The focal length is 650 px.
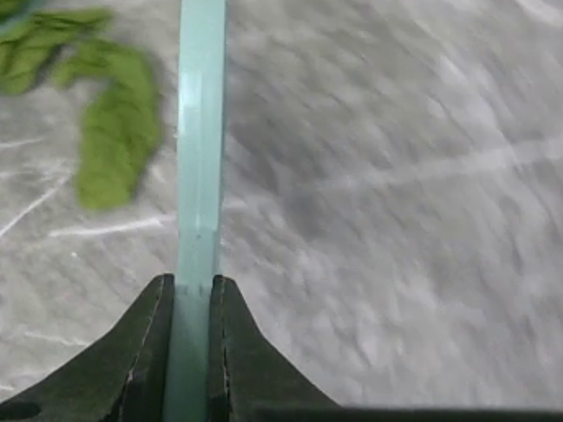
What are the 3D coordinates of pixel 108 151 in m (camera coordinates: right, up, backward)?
(-0.083, 0.029, -0.301)

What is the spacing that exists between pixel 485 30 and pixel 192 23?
19.2 centimetres

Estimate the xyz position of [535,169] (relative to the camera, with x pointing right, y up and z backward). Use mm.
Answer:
(119, 20, -314)

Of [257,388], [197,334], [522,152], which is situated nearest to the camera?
[257,388]

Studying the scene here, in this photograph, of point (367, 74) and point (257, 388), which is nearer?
point (257, 388)

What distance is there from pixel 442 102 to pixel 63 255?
0.660ft

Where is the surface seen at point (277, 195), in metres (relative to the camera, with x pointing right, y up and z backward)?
(-0.003, 0.008, -0.316)

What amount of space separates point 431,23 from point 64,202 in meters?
0.19

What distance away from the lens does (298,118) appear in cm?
30.3

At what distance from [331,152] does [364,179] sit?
21mm

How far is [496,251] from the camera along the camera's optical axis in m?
0.33

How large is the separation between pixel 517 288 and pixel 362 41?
0.483 ft

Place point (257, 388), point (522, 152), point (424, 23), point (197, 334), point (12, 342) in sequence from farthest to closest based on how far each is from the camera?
point (12, 342) → point (522, 152) → point (424, 23) → point (197, 334) → point (257, 388)

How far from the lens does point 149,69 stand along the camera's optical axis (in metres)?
0.29

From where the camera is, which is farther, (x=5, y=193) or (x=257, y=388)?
(x=5, y=193)

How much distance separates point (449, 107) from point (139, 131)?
144 mm

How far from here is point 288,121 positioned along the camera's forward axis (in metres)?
0.30

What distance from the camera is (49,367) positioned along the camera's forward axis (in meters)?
0.34

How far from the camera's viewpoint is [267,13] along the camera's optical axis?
11.34 inches

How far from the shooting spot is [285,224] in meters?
0.32

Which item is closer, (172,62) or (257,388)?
(257,388)

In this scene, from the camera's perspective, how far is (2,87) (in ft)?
0.96

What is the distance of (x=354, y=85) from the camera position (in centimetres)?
29.9
